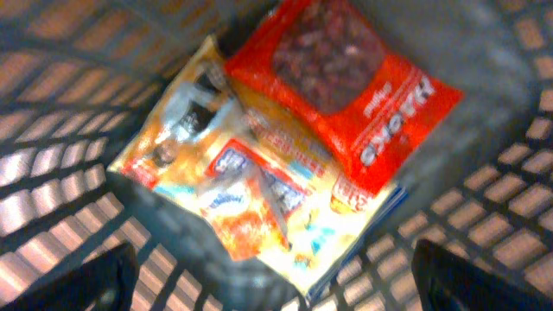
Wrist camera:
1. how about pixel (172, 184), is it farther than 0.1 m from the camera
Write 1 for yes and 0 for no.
1
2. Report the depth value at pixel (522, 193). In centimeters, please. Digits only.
19.9
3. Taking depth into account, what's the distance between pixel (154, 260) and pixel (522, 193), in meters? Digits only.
0.301
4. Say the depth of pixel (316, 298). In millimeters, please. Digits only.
260
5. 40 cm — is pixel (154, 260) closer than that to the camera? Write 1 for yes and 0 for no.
1
